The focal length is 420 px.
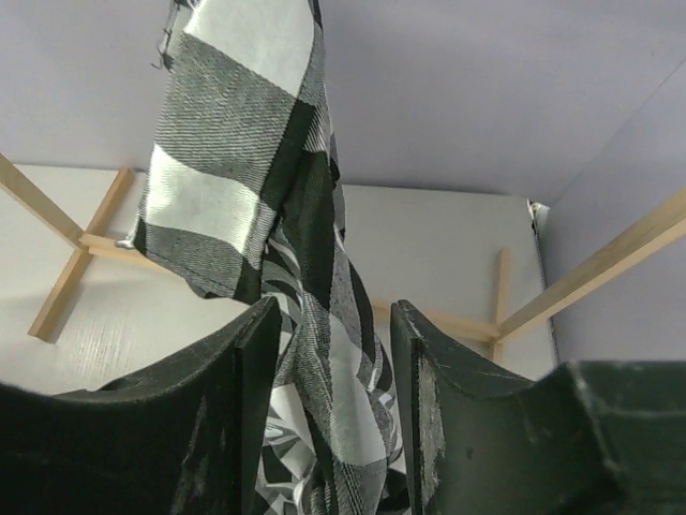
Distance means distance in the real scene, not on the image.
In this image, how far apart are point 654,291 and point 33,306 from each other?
76.9 centimetres

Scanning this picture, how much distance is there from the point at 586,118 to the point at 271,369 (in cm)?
54.7

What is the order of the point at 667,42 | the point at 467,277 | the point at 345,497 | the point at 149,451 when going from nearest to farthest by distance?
the point at 149,451 → the point at 345,497 → the point at 667,42 → the point at 467,277

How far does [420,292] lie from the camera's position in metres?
0.61

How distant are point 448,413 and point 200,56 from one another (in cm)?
10.7

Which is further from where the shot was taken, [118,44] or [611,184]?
[611,184]

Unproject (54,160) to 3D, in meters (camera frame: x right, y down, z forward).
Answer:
(-0.466, -0.147, 0.654)

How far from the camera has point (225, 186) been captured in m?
0.13

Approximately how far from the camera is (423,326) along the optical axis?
0.369 feet

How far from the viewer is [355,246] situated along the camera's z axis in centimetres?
63.6

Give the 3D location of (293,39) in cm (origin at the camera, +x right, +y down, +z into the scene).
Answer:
(-1.7, -6.2, 12.0)

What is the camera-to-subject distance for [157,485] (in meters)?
0.06

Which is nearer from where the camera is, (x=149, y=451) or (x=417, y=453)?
(x=149, y=451)

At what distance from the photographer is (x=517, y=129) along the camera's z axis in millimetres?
553

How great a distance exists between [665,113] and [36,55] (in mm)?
705

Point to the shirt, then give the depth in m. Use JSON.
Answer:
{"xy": [241, 140], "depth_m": 0.121}

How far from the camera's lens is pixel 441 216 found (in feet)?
2.19

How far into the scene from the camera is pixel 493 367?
8.5 cm
